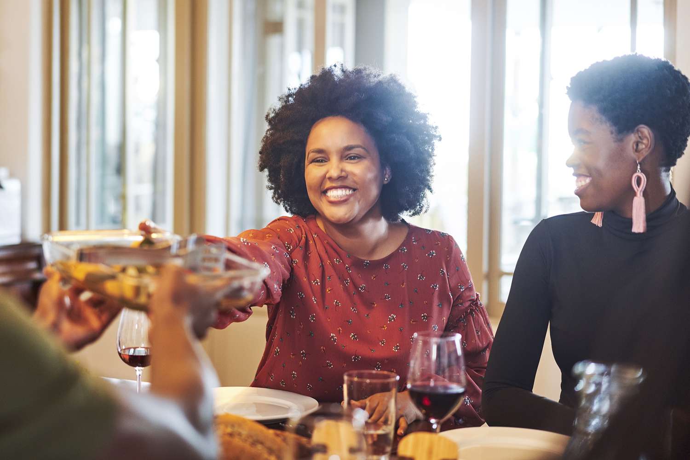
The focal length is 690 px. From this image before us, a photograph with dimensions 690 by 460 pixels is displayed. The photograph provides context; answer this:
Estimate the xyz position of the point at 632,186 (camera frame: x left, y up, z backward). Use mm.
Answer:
(-663, 100, -1599)

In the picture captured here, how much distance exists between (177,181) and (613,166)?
7.89 feet

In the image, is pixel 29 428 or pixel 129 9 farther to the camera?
pixel 129 9

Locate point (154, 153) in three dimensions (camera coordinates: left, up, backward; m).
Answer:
(1.05, 0.42, -3.80)

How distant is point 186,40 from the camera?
3471 mm

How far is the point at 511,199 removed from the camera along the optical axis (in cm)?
310

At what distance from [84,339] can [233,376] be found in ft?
7.46

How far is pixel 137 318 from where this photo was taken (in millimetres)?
1360

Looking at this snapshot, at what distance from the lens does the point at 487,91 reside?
3.03 metres

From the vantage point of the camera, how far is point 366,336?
1786 millimetres

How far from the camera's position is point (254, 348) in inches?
122

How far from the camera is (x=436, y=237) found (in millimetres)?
2021

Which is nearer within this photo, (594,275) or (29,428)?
(29,428)

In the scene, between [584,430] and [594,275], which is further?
[594,275]

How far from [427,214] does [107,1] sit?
2.12 metres

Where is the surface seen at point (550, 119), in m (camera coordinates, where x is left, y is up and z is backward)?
(-0.89, 0.48, -3.02)

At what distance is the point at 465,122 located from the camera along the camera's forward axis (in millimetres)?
3221

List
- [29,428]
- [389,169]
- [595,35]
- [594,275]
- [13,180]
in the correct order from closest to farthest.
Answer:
[29,428], [594,275], [389,169], [595,35], [13,180]

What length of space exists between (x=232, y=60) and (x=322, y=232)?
1.92 meters

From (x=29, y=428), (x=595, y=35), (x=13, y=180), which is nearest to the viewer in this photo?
(x=29, y=428)

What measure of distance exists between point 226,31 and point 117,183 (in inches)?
41.3

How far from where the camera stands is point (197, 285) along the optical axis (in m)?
0.70

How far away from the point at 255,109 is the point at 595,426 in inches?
121
